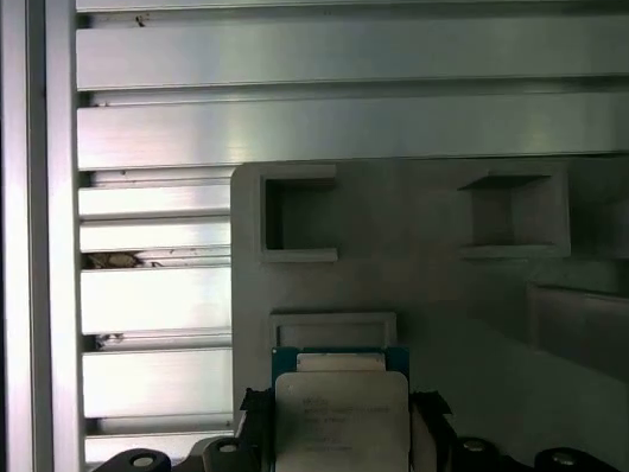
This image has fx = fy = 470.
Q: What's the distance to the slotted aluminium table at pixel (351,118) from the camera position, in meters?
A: 0.230 meters
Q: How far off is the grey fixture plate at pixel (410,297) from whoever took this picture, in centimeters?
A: 22.3 centimeters
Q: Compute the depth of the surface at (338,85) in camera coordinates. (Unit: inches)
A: 9.2 inches
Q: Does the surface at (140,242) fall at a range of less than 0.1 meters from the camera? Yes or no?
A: no
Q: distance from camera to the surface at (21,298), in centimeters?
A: 22.5 centimeters
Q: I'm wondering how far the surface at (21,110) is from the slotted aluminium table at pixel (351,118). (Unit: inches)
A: 6.4 inches
